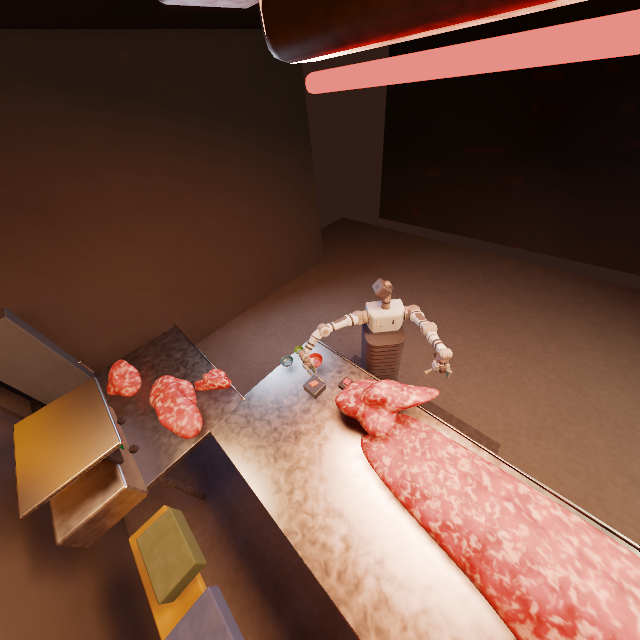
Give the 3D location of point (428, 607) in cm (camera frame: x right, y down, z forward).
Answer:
(51.1, 135.5, 114.1)

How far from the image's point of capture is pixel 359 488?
1.500m

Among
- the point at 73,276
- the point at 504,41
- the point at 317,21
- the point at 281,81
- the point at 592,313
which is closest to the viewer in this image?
the point at 504,41

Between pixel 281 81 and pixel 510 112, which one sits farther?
pixel 510 112

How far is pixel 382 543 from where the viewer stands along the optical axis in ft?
4.309

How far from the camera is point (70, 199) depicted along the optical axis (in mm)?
2193

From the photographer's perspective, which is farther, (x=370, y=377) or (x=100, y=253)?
(x=100, y=253)

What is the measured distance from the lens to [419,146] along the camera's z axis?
4804 mm

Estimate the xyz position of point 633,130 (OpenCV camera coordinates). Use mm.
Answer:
(4011, -2424, 3096)

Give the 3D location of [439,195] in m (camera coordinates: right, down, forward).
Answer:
(2.498, -2.603, 5.060)

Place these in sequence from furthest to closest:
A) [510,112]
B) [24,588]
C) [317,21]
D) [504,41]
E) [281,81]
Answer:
1. [510,112]
2. [281,81]
3. [24,588]
4. [317,21]
5. [504,41]

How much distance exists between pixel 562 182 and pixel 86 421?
6308 millimetres

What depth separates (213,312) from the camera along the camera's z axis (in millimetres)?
3759

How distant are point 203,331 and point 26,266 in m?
1.914

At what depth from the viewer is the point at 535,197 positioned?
13.378 ft

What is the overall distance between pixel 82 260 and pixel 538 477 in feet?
15.573

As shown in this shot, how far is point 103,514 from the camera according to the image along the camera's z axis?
1.335 metres

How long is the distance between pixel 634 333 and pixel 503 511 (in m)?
3.657

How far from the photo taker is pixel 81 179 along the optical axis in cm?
219.1

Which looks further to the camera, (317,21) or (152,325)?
(152,325)

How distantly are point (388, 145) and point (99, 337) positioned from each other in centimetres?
611.1

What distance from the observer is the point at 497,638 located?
1.059 metres

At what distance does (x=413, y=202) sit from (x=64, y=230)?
5.855 m
